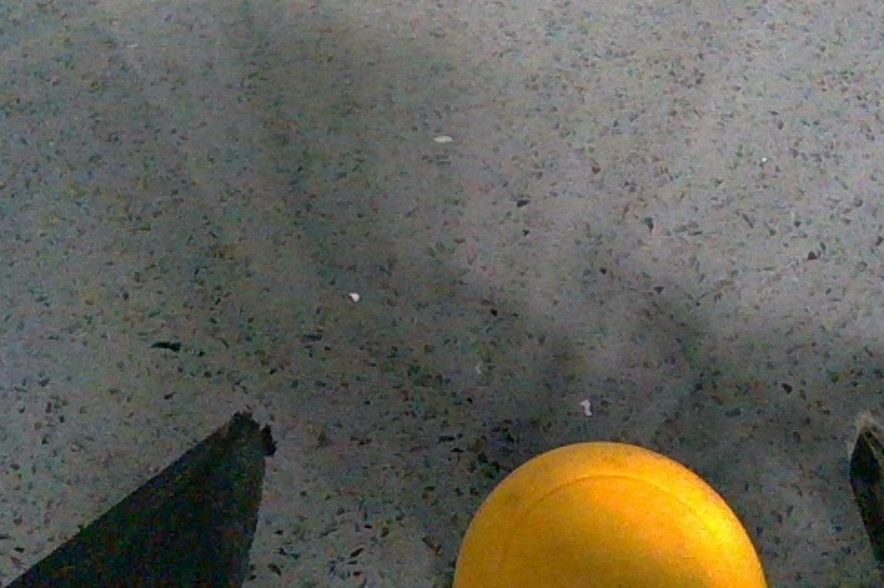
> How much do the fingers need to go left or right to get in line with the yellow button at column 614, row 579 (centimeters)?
0.6 right
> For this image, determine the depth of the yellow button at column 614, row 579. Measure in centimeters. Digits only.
8.2
